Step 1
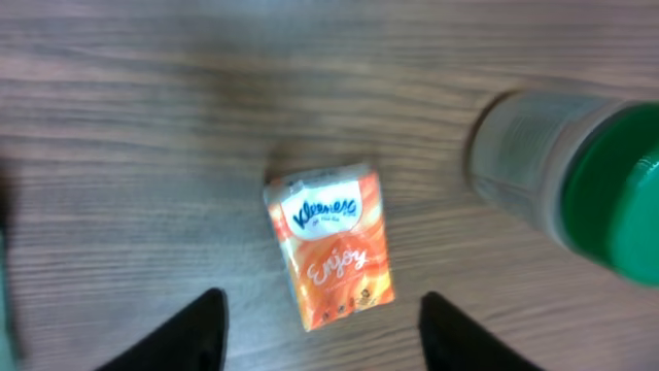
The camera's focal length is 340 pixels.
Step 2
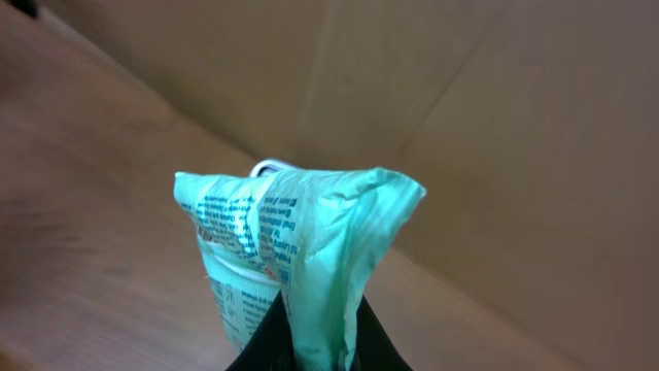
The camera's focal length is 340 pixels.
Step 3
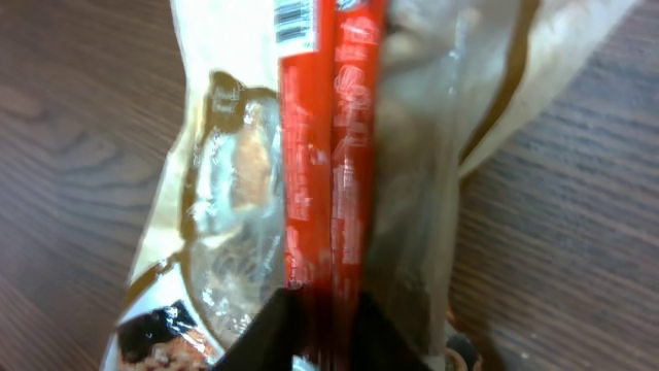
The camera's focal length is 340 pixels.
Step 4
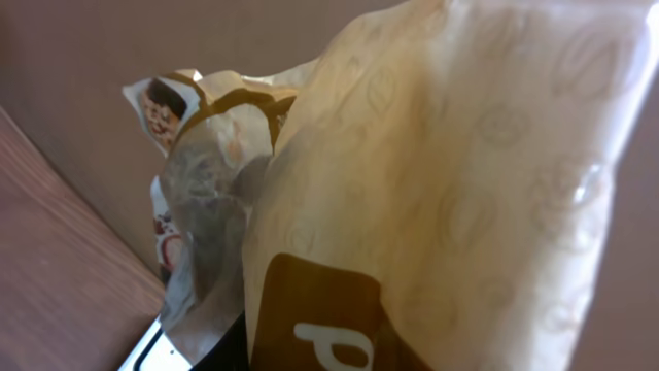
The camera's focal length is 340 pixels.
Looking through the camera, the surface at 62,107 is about 440 mm away.
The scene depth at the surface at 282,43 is 305 mm.
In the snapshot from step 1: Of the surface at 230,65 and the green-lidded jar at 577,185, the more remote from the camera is the surface at 230,65.
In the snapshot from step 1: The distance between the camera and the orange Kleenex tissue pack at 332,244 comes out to 154 mm.
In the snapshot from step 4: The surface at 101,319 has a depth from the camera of 387 mm.
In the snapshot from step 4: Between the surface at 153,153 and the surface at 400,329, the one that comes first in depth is the surface at 400,329.
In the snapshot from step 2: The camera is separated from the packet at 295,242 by 79 mm.
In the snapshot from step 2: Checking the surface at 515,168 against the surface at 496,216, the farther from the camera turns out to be the surface at 496,216.
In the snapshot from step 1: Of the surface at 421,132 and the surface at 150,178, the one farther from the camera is the surface at 421,132.
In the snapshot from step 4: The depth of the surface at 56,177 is 448 mm.
